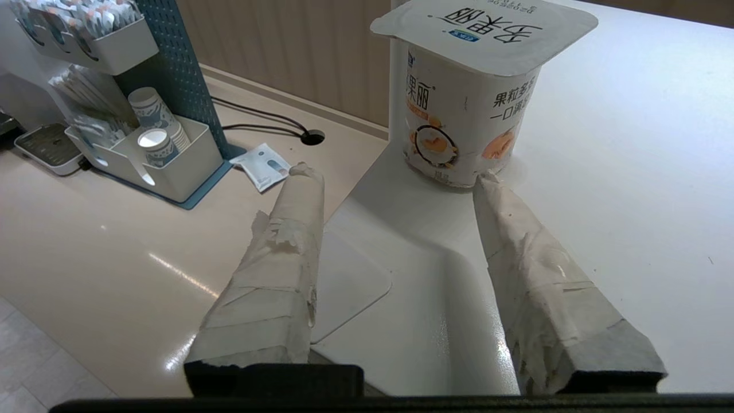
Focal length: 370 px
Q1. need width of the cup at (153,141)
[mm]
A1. Roughly 52 millimeters.

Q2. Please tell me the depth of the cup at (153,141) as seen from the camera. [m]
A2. Somewhere near 0.696 meters.

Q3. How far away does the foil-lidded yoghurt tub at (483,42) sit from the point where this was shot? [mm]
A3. It's about 126 millimeters away.

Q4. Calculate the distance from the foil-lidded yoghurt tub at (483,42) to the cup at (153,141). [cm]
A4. That's roughly 72.6 centimeters.

